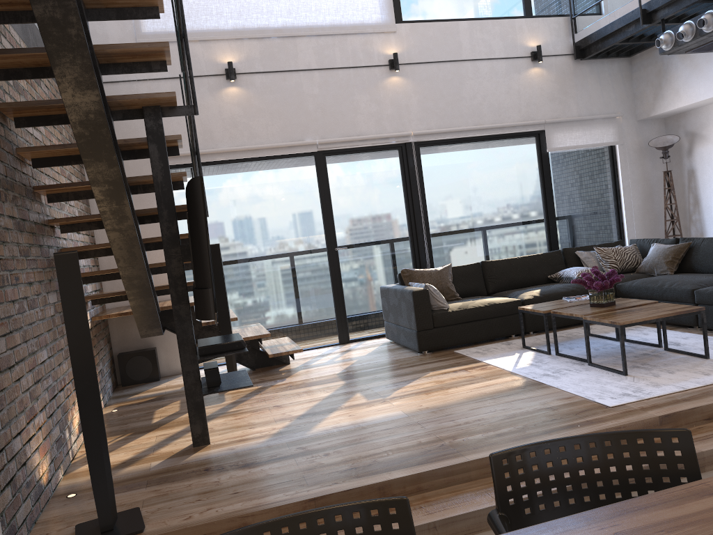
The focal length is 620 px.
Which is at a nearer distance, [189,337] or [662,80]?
[189,337]

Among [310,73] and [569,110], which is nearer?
[310,73]

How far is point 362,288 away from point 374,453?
3571 mm

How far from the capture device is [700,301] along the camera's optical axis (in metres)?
4.92

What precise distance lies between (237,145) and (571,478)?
533cm

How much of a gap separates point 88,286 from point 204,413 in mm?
2114

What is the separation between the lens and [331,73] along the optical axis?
6403mm

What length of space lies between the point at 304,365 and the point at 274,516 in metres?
3.04

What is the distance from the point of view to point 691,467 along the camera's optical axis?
4.66ft

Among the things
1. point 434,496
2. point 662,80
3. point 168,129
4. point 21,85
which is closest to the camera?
point 434,496

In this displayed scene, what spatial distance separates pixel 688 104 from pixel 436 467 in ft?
18.4

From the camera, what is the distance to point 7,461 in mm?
2577

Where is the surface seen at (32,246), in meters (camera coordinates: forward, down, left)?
(3.50, -0.17, 1.84)

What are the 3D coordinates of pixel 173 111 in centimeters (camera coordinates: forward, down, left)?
(362, -97, 107)

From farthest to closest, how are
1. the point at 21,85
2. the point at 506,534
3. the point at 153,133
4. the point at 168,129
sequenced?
the point at 168,129 > the point at 21,85 > the point at 153,133 > the point at 506,534

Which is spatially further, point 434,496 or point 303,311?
point 303,311

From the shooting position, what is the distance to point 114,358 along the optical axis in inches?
234

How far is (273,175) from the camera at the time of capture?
6347 mm

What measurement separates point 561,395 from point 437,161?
368cm

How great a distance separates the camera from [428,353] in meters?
5.48

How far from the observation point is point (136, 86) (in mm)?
5850

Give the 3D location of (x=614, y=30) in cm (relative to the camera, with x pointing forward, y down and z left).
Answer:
(647, -259, -270)

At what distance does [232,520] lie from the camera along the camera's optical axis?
2.63 meters
